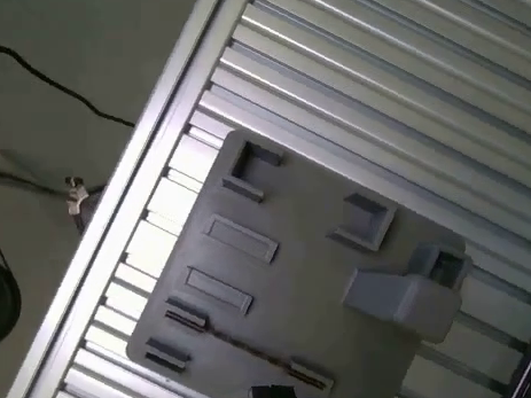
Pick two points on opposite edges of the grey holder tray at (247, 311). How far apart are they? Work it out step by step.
True span ≈ 21.6 cm
Edges: (177, 239), (414, 352)
Span in the image = √((414 − 177)² + (352 − 239)²) = 263 px
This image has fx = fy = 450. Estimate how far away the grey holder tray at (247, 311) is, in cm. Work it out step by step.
Depth = focal length × true span ÷ span in the image = 450 × 21.6 ÷ 263 = 37.0 cm
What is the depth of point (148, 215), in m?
0.380
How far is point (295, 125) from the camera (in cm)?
37.5
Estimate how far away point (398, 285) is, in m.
0.254
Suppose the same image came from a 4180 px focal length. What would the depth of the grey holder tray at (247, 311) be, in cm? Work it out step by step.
Depth = focal length × true span ÷ span in the image = 4180 × 21.6 ÷ 263 = 343.3 cm
